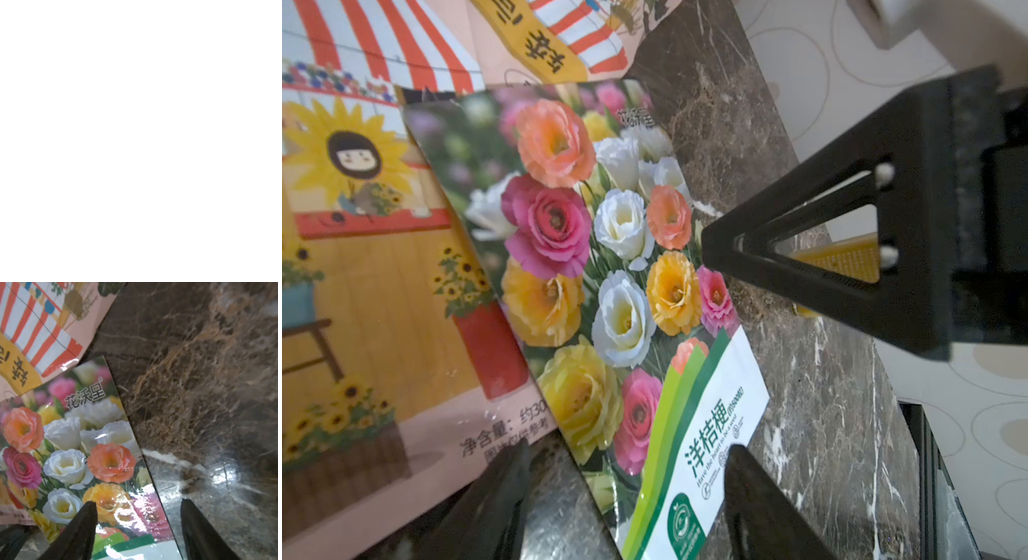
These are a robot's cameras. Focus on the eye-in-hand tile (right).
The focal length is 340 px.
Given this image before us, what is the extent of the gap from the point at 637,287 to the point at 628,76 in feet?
0.317

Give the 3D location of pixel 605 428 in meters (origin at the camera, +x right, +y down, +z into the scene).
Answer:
(-0.018, 0.047, 0.118)

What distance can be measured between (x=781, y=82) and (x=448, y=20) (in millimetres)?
331

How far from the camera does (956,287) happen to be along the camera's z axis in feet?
0.346

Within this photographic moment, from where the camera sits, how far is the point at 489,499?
0.072 meters

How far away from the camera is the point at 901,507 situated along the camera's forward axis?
0.347 m

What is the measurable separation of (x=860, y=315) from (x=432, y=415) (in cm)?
12.1

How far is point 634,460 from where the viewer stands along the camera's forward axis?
127 millimetres

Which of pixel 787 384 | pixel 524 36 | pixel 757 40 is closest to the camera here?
pixel 524 36

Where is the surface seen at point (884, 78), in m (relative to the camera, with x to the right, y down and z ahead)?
(0.197, -0.165, 0.315)

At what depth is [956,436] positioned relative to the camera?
476mm

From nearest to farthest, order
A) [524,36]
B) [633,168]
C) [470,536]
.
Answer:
[470,536] → [524,36] → [633,168]

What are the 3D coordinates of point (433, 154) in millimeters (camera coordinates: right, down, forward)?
(-62, -33, 89)

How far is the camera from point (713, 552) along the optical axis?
15.2 cm

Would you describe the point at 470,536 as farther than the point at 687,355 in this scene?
No

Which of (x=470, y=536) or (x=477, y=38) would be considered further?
(x=477, y=38)

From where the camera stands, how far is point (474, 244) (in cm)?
9.3

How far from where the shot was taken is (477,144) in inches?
3.86

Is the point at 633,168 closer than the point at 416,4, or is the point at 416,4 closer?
the point at 416,4

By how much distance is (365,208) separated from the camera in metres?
0.077

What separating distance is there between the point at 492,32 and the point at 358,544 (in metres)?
0.139

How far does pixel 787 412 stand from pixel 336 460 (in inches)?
8.38

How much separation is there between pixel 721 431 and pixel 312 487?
0.145 metres
